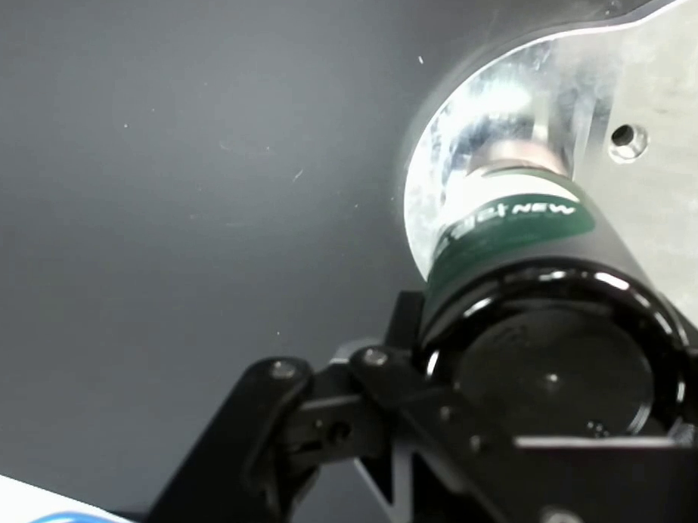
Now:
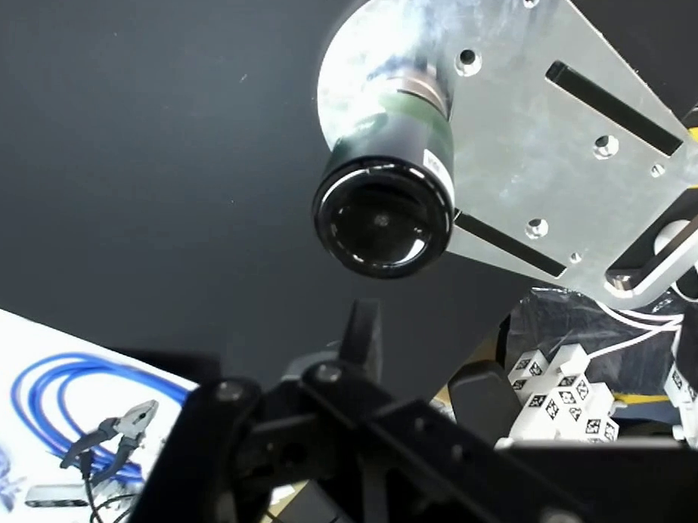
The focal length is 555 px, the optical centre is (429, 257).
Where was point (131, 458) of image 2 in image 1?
out of view
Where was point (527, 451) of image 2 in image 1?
on the gripper
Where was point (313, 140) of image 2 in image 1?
[394, 259]
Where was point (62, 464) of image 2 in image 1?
out of view
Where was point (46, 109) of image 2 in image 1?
[39, 227]
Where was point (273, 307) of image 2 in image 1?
hidden
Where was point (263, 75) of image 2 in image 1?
[326, 172]
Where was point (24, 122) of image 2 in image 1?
[11, 245]
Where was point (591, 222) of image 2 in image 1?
out of view
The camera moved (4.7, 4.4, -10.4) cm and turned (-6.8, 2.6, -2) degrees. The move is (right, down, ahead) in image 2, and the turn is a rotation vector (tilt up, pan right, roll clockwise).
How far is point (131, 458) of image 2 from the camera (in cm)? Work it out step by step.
In image 1: out of view, so can't triangulate
Depth by eye ≈ 58.2 cm
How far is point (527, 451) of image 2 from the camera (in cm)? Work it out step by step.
In image 1: it moves with the camera, so can't triangulate
Depth by eye ≈ 9.5 cm
